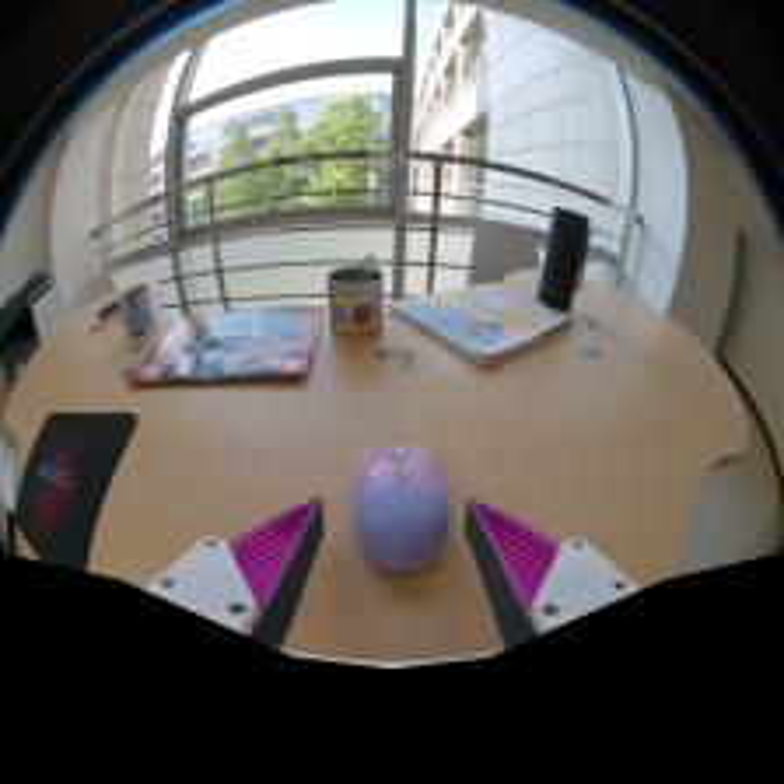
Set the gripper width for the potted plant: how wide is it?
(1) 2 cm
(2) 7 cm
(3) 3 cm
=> (2)
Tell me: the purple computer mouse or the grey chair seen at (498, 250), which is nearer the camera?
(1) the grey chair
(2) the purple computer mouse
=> (2)
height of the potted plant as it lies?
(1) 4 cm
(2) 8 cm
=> (2)
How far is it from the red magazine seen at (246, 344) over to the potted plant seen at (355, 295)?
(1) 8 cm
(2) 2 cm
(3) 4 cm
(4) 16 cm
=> (4)
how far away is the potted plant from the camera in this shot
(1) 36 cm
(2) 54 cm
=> (1)
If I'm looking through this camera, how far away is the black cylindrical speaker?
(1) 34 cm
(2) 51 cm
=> (2)
